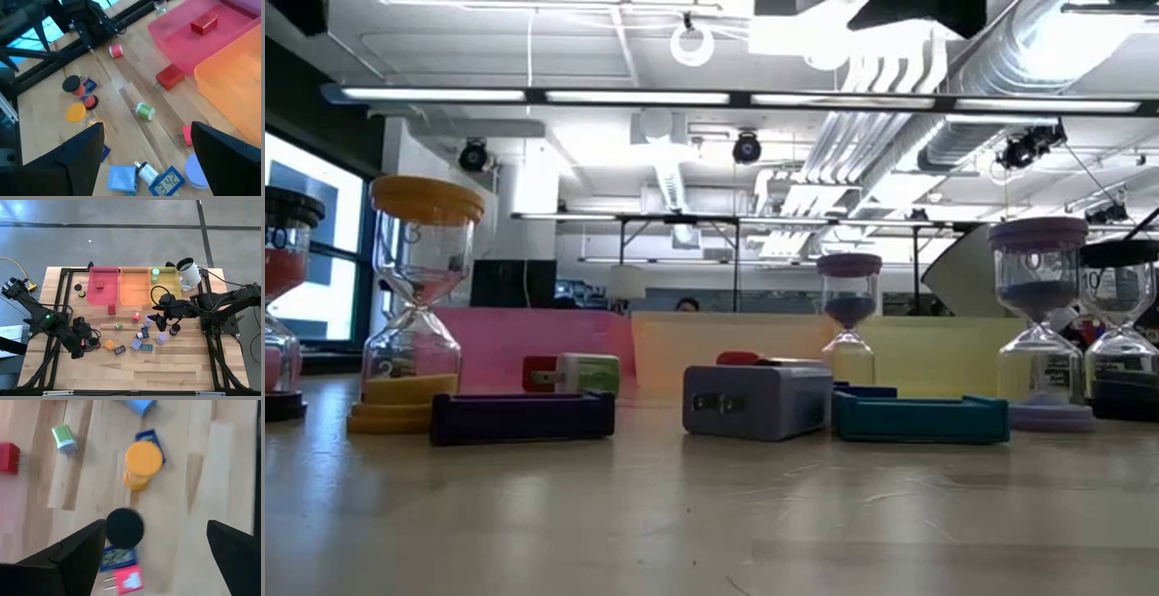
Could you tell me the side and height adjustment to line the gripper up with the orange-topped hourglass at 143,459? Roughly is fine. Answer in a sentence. In the plane perpendicular to the gripper's axis, the tool must move to align with the orange-topped hourglass at 143,459 by 0.01 m to the left and 0.03 m up.
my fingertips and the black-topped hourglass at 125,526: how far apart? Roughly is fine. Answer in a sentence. Measured from the fingertips, the black-topped hourglass at 125,526 is 0.09 m away.
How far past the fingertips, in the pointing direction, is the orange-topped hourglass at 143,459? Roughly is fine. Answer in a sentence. Along the gripper's pointing direction, the orange-topped hourglass at 143,459 lies ahead of the fingertips by 0.12 m.
